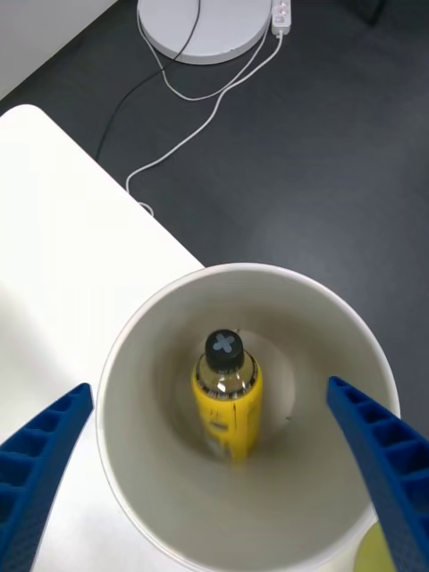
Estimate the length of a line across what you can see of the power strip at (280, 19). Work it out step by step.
Actual size ≈ 8.1 cm
Edge pixels: (271, 19), (290, 19)
Size in the image = 290 - 271 = 19 px
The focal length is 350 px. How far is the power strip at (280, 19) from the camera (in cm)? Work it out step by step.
Depth = focal length · actual size / size in the image = 350 · 8.1 / 19 = 149.2 cm
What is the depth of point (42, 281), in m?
0.508
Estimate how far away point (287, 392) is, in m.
0.451
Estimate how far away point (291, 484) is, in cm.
31.1
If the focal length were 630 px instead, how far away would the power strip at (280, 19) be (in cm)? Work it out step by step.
Depth = focal length · actual size / size in the image = 630 · 8.1 / 19 = 268.6 cm
